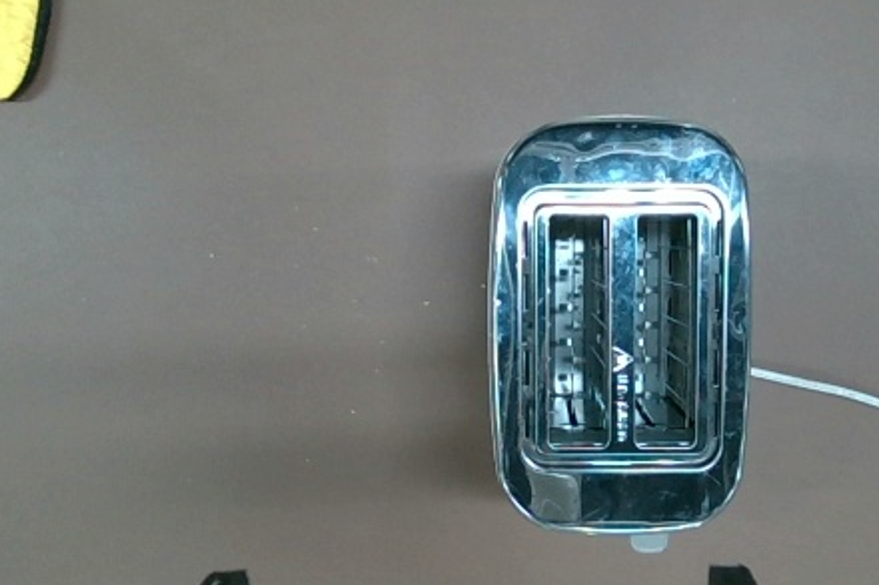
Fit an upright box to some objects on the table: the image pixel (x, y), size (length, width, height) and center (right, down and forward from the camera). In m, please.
1. silver toaster: [618, 280]; [0.246, 0.151, 0.185]; [0.116, 0.017, 0.535] m

